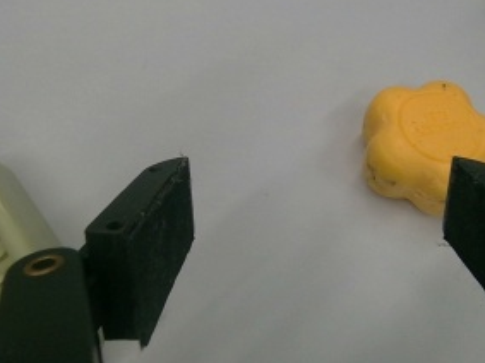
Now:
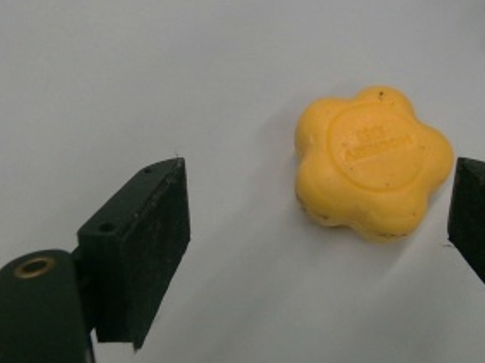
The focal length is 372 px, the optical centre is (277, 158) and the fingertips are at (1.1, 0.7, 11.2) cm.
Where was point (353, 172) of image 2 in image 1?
[422, 144]
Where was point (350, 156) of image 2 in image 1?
[419, 132]
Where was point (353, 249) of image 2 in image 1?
[410, 220]
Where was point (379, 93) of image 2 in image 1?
[442, 85]
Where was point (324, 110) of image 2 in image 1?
[395, 95]
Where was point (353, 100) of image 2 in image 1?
[420, 89]
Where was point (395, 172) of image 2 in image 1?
[457, 147]
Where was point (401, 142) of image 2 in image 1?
[462, 125]
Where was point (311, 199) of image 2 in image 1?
[382, 165]
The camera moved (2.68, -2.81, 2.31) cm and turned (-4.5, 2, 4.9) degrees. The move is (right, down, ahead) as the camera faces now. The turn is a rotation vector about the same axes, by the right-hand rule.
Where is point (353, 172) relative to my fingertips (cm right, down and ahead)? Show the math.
In image 1: (422, 144)
Lens distortion: small
With the camera's turn undone = (422, 144) rotated by (4.5, -2, -4.9) degrees = (405, 103)
Parallax in y = 103 - 172 = -69 px
Pixels from centre = 103 - 158 = -55 px
Depth = (focal length * move down - pixels from centre * move ahead) / parallax = (372 * (-2.81) - (-55) * 2.31) / (-69) = (-1045.32 - (-127.05)) / (-69) = -918.27 / (-69) = 13.3 cm
Right of the camera = (x - centre x) * depth / focal length = (353 - 277) * 13.3 / 372 = 2.7 cm
Down from the camera = (y - centre y) * depth / focal length = (172 - 158) * 13.3 / 372 = 0.5 cm
Offset = (right, down, depth) - fingertips = (2.7, 0.5, 13.3) - (1.1, 0.7, 11.2) = (1.6, -0.2, 2.1) cm
Would the fingertips close on that exact spot? no
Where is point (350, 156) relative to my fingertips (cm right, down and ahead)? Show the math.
In image 1: (419, 132)
Lens distortion: small
With the camera's turn undone = (419, 132) rotated by (4.5, -2, -4.9) degrees = (402, 91)
Parallax in y = 91 - 156 = -65 px
Pixels from centre = 91 - 158 = -67 px
Depth = (focal length * move down - pixels from centre * move ahead) / parallax = (372 * (-2.81) - (-67) * 2.31) / (-65) = (-1045.32 - (-154.77)) / (-65) = -890.55 / (-65) = 13.7 cm
Right of the camera = (x - centre x) * depth / focal length = (350 - 277) * 13.7 / 372 = 2.7 cm
Down from the camera = (y - centre y) * depth / focal length = (156 - 158) * 13.7 / 372 = -0.1 cm
Offset = (right, down, depth) - fingertips = (2.7, -0.1, 13.7) - (1.1, 0.7, 11.2) = (1.6, -0.8, 2.5) cm
Would the fingertips close on that exact spot? no
